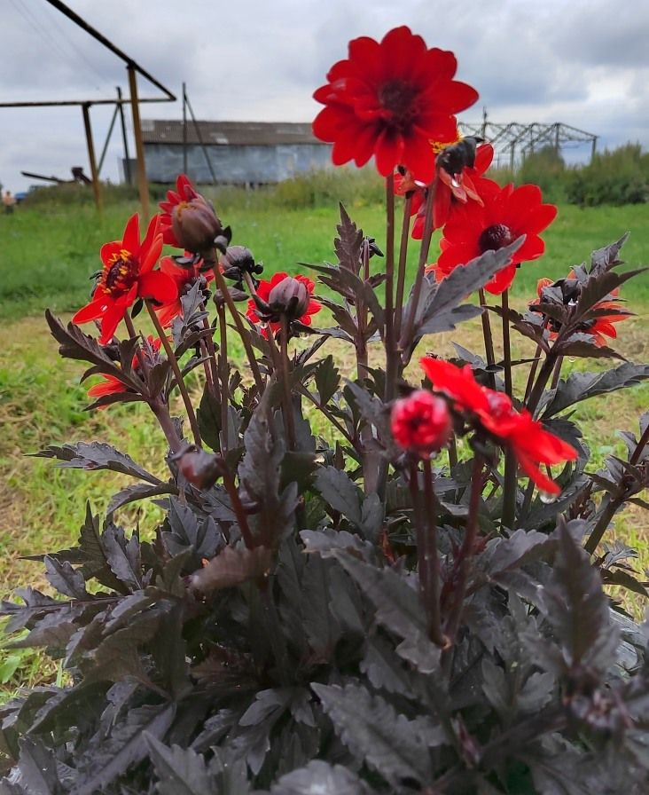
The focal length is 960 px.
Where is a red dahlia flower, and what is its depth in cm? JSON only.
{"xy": [391, 104], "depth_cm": 48.7}
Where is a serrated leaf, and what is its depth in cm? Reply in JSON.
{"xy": [579, 607], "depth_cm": 47.7}
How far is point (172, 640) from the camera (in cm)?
49.1
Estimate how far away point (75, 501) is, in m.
0.611
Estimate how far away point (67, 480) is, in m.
0.624
